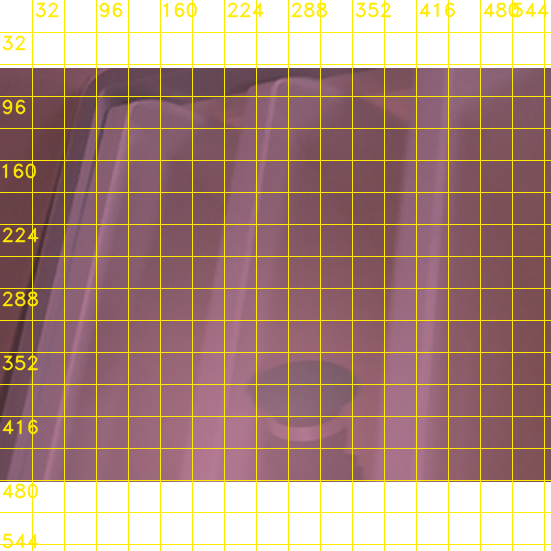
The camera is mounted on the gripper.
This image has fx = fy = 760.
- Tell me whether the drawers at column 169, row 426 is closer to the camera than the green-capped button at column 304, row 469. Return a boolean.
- False
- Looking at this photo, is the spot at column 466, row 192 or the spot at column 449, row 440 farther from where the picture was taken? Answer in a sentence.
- The spot at column 466, row 192 lies farther out.
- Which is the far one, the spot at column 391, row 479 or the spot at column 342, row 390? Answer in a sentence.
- The spot at column 342, row 390 lies farther out.
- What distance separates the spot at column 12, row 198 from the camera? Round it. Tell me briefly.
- About 11 inches from the camera.
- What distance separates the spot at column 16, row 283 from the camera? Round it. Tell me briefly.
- 11 inches.
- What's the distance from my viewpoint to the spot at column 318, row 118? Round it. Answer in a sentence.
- It's 12 inches away.
